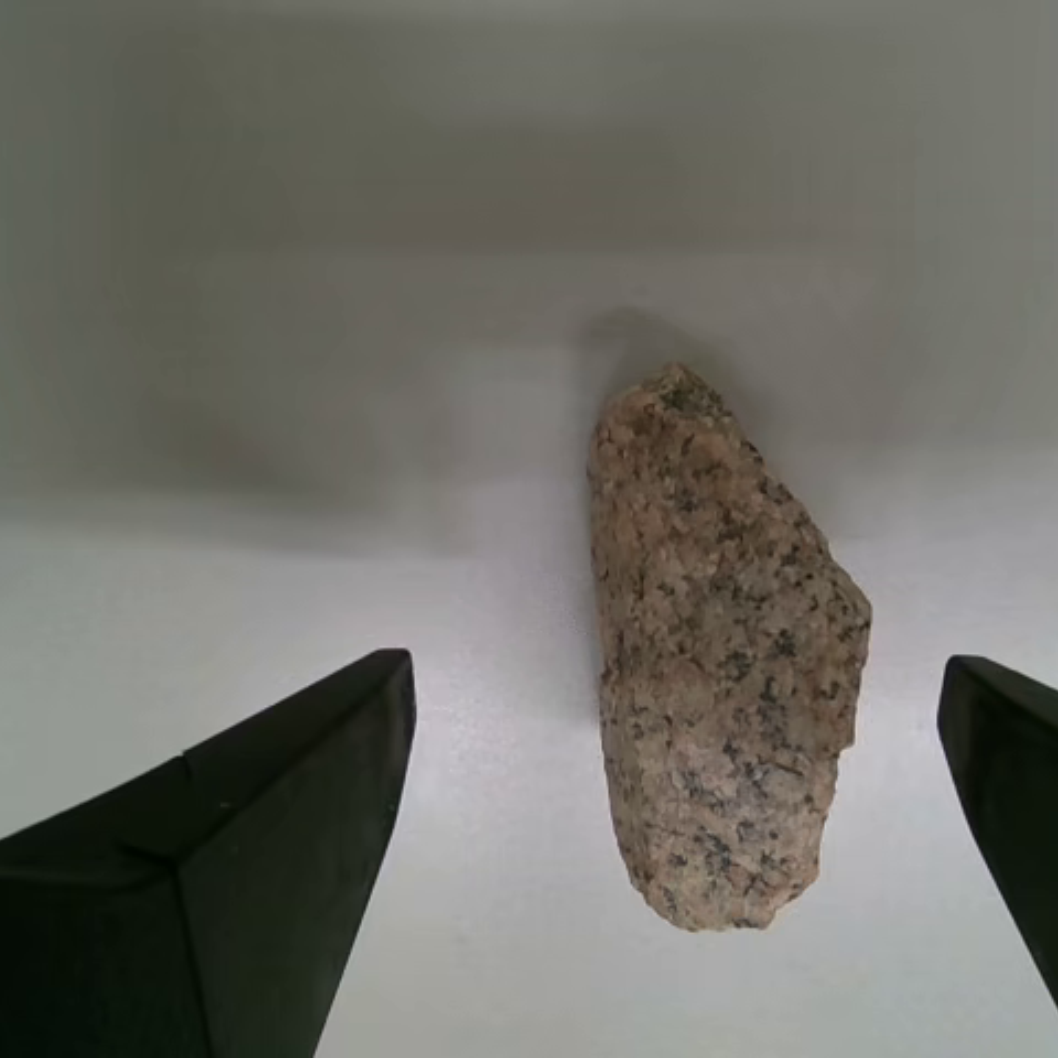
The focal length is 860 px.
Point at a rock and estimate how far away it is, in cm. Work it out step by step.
Pixel: (724, 653)
Edges: (719, 393), (750, 927)
Apparent size = sqrt((750 - 719)^2 + (927 - 393)^2) = 535 px
Physical size: about 7.0 cm
Distance from the camera = focal length * physical size / apparent size = 860 * 7.0 / 535 = 11.3 cm
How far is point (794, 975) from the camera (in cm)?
16.4
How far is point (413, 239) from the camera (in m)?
0.120
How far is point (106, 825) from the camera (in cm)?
6.3
